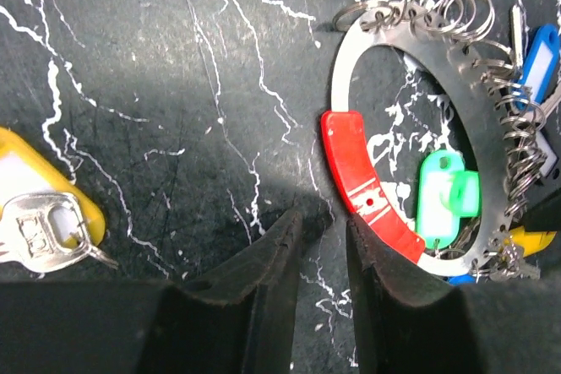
<question>Rotate the picture so its right edge becomes the top. Is the silver key near (19, 239) now above or below the small blue-tagged key near (541, 57)?</question>
<answer>below</answer>
<question>Suppose something hits the silver key near (19, 239) on the side next to the small blue-tagged key near (541, 57). Does the silver key near (19, 239) move left or right in the image?</question>
<answer>left</answer>
<question>Turn the image upside down: which of the yellow plastic tag near (14, 173) or the small blue-tagged key near (541, 57) would now appear lower?</question>
<answer>the small blue-tagged key</answer>
<question>After rotating the image 180 degrees, would the small blue-tagged key near (541, 57) be shown higher than the silver key near (19, 239)?</question>
<answer>no</answer>
